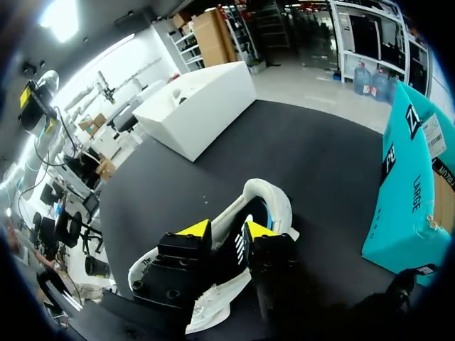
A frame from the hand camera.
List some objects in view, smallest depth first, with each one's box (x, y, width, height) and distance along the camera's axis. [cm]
white box: [133, 62, 124, 100], 31.0 cm
brown cardboard box: [96, 158, 20, 22], 197.3 cm

